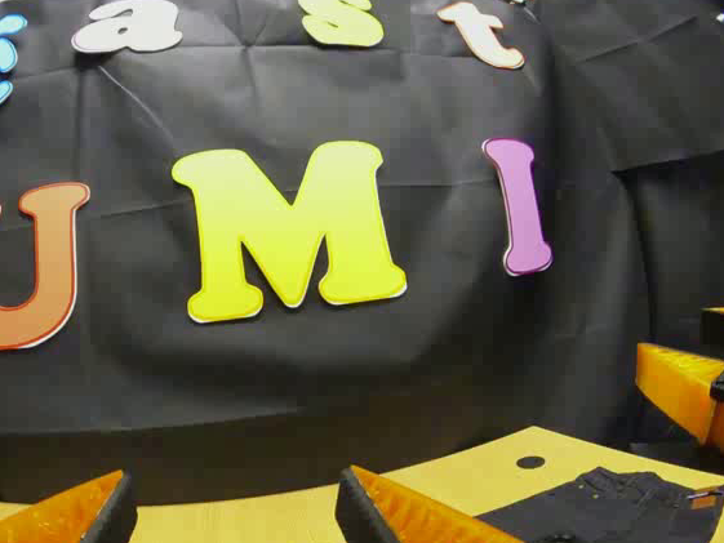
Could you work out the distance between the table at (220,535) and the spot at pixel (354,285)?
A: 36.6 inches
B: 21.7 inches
B
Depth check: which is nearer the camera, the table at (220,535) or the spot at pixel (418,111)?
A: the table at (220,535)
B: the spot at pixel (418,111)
A
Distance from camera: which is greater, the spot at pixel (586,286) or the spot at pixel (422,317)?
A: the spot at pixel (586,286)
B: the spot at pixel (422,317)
A
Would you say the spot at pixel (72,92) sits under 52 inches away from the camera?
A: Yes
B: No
A
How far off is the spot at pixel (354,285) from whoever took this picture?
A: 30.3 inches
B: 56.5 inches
A
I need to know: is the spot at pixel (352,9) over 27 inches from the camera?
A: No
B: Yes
B
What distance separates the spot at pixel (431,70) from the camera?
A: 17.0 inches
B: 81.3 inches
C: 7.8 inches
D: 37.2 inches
D
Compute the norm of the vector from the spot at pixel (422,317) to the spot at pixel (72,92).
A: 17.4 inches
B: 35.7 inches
B
